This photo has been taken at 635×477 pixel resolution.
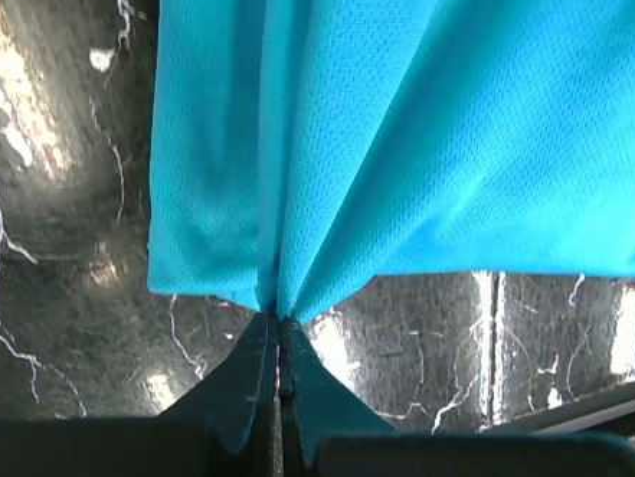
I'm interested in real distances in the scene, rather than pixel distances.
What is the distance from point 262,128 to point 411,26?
0.040 metres

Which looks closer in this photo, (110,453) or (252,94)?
(110,453)

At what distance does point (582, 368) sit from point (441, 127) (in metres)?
0.167

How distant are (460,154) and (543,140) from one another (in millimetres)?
25

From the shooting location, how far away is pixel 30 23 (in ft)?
0.447

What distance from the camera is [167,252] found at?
0.524 ft

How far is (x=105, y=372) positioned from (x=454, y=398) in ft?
0.480

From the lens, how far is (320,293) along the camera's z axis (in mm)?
143

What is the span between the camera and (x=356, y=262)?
14.5 cm

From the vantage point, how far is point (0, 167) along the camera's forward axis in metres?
0.150

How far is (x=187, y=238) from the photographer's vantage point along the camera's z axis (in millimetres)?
160

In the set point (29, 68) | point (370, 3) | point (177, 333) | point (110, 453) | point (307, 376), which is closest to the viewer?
point (110, 453)

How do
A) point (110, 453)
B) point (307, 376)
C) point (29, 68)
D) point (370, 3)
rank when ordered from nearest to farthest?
point (110, 453) < point (307, 376) < point (370, 3) < point (29, 68)

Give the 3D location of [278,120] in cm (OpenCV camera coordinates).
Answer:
(-0.9, -2.8, 13.3)

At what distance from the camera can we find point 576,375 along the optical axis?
26.0 centimetres

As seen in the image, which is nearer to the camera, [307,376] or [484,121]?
[307,376]

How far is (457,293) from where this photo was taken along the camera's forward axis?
0.216m

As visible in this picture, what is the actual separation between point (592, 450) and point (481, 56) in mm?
128

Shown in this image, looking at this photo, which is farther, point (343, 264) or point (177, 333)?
point (177, 333)

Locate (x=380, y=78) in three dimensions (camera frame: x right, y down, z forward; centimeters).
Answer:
(1.4, -3.6, 12.9)

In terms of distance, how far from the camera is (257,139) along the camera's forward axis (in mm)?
155

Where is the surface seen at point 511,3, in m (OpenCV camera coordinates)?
(0.048, -0.058, 0.144)
